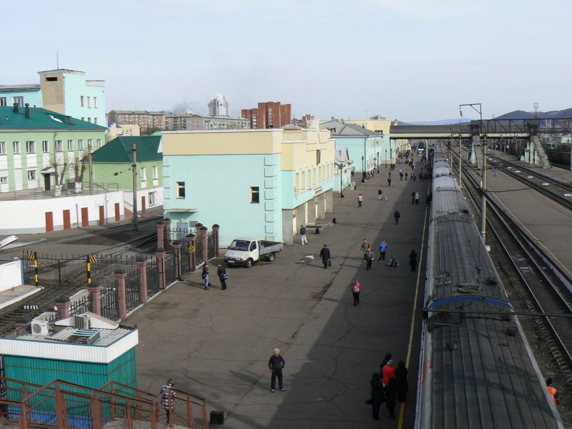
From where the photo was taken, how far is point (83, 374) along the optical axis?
12233 millimetres

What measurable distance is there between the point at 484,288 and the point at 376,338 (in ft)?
18.6

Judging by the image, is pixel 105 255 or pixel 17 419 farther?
pixel 105 255

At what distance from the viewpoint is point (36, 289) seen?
25.1m

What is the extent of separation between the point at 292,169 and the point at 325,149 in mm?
11922

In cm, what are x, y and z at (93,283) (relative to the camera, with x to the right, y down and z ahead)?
(-621, 222, 1968)

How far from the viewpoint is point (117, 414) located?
39.6 feet

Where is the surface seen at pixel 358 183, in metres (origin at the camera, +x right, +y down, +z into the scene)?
(9.16, -3.95, 77.06)

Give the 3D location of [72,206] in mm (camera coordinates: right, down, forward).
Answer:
(-15117, -576, 43134)

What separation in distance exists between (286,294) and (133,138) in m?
36.0

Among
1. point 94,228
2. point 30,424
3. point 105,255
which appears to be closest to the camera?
point 30,424

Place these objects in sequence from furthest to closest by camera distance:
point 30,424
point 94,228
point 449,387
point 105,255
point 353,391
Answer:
point 94,228 > point 105,255 > point 353,391 > point 30,424 > point 449,387

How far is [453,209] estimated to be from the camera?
2905cm

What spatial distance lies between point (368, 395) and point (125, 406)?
6.08m

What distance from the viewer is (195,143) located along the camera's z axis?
33943 mm

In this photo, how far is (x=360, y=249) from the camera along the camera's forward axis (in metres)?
33.8

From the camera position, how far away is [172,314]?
22.0 m

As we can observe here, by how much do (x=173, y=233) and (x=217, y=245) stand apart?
325cm

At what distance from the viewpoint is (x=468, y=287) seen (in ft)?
44.7

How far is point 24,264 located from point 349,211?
2818cm

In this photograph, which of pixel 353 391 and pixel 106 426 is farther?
pixel 353 391

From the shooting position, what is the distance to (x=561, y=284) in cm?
2466

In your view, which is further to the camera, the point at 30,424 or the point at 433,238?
the point at 433,238
